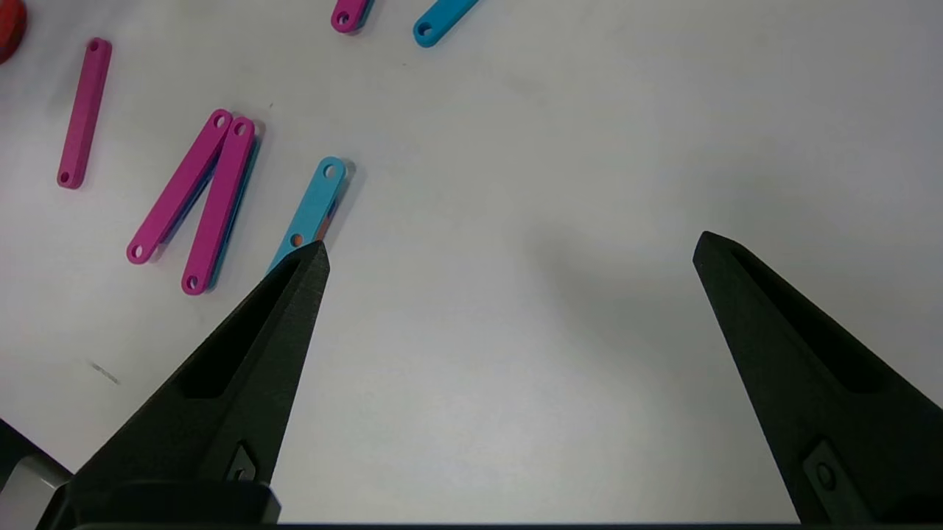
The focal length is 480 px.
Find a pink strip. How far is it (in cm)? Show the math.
Location: (96, 61)
Edges: (68, 188), (101, 39)
Apparent size = sqrt((101 - 68)^2 + (188 - 39)^2) = 153 px
Real size ≈ 12.7 cm
Distance = focal length * real size / apparent size = 480 * 12.7 / 153 = 39.8 cm
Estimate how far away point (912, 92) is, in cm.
24.4
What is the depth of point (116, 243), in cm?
36.5
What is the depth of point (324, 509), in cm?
28.9
